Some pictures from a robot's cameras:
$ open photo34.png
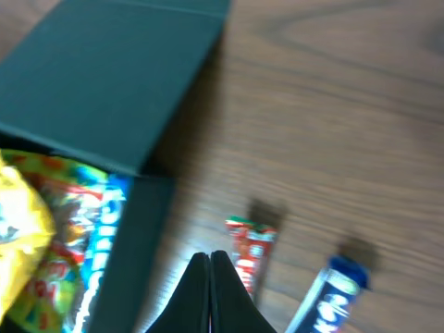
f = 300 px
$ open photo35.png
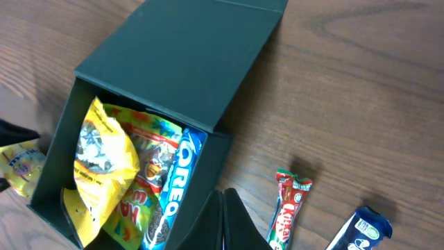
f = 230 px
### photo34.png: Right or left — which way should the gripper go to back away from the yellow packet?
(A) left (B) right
(B)

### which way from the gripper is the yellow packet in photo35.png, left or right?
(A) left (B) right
(A)

